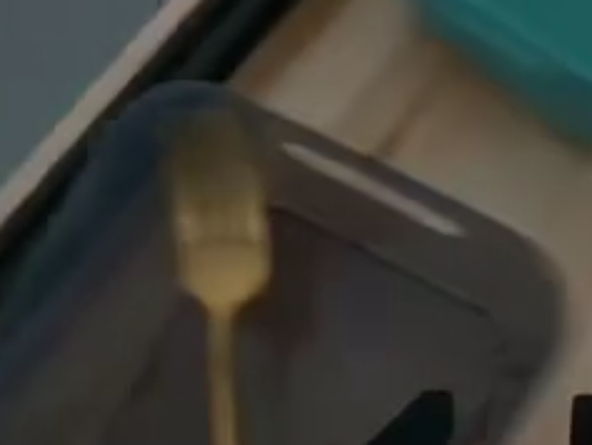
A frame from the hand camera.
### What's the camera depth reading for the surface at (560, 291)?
Roughly 27.7 centimeters.

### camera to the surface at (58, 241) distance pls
Roughly 30.7 centimeters.

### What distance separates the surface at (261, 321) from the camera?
Roughly 29.7 centimeters.

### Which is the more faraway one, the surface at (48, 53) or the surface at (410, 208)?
The surface at (48, 53).

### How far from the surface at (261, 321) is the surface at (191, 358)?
Roughly 2.8 centimeters.

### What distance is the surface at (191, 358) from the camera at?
Roughly 29.8 centimeters.

